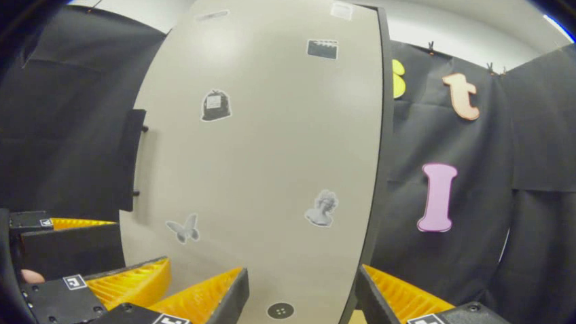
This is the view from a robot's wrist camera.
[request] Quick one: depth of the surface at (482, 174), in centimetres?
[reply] 67.2cm
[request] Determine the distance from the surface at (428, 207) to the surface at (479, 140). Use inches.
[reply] 17.5in
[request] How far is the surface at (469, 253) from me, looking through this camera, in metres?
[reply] 0.632m
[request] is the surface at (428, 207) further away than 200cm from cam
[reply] no
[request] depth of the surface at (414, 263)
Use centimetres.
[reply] 70.4cm
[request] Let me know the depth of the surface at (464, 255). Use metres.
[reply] 0.639m
